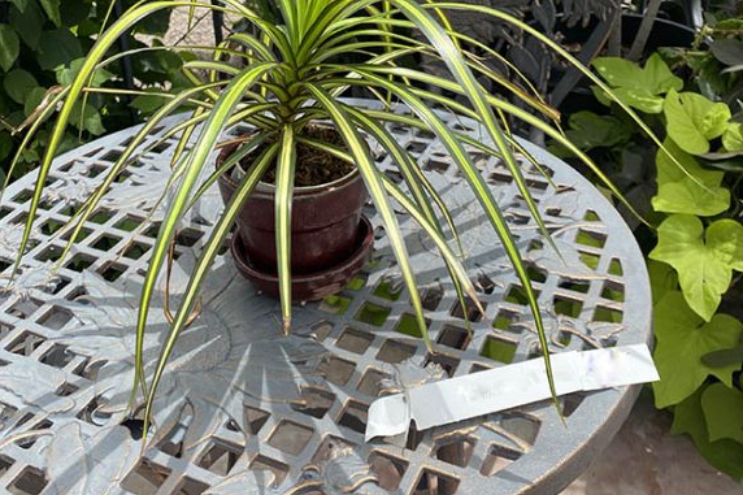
Do you know how wide the white plastic plant tag at <508, 387> is?
Options: 2.2 centimeters | 1.3 centimeters | 5.9 centimeters | 3.6 centimeters
3.6 centimeters
what length is the white plastic plant tag at <508, 387>
Options: 24.7 centimeters | 12.0 centimeters
24.7 centimeters
So how far is the potted plant at <313, 85> from the white plastic plant tag at <508, 387>?
Options: 13.0 centimeters | 31.4 centimeters | 48.8 centimeters | 20.2 centimeters
31.4 centimeters
